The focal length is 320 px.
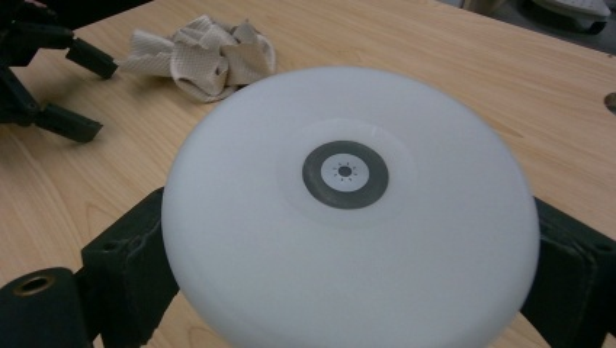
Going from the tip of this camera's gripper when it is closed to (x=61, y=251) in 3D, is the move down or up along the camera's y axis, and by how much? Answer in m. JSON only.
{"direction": "down", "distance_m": 0.044}

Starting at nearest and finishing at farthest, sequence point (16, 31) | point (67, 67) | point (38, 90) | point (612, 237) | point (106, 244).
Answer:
point (106, 244), point (612, 237), point (16, 31), point (38, 90), point (67, 67)

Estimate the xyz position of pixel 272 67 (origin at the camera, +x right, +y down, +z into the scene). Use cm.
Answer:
(-3.6, -11.2, 32.8)

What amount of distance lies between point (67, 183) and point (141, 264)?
0.243 metres

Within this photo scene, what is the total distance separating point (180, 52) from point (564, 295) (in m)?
0.308

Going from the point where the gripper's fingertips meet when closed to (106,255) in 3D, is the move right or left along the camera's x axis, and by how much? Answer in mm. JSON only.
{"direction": "left", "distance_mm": 46}

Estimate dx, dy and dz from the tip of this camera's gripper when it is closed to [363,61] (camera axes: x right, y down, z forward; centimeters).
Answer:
(5.2, -13.0, 22.5)

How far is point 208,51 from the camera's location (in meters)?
0.286

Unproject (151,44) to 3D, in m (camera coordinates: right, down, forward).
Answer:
(-0.146, -0.124, 0.296)

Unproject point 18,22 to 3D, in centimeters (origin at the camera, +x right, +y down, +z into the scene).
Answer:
(-23.4, -12.4, 25.5)

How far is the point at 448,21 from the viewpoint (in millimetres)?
388

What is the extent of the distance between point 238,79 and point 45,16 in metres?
0.179

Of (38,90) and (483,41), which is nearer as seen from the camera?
(38,90)

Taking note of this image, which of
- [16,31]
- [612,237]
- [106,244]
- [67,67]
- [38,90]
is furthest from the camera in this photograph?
[67,67]

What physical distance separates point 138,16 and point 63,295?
0.469 metres

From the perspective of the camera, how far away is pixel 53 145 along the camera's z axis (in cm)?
27.4

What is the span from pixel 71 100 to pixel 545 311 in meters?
0.390

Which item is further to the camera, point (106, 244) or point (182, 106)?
point (182, 106)

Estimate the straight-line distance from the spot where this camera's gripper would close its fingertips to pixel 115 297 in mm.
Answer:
71

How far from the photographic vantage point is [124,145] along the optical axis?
27.1cm

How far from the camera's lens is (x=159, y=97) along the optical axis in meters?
0.310

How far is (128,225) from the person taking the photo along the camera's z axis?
67 mm

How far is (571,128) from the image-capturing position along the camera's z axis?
26.8 centimetres

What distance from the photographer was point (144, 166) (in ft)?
0.843

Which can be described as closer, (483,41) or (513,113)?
(513,113)

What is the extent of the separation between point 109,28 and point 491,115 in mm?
455

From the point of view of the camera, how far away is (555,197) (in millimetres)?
225
